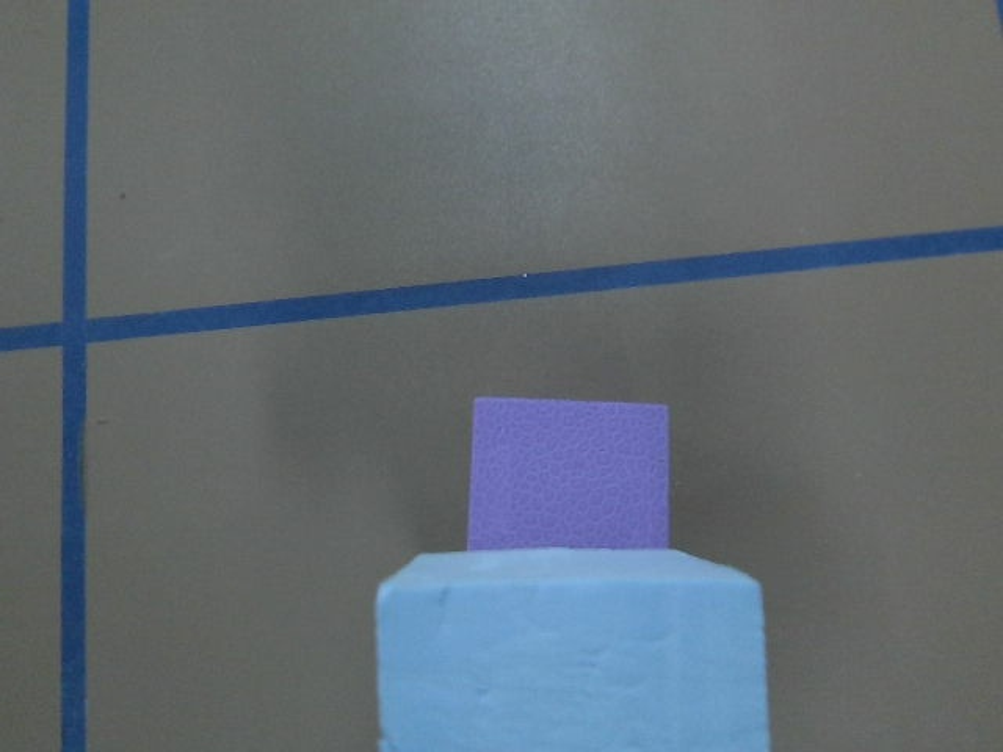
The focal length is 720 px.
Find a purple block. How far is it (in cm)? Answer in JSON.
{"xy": [566, 473], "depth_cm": 22.2}
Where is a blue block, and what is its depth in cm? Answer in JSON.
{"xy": [541, 649], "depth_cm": 10.8}
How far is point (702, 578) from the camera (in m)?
0.110
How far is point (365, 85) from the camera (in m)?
0.310
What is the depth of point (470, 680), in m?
0.107
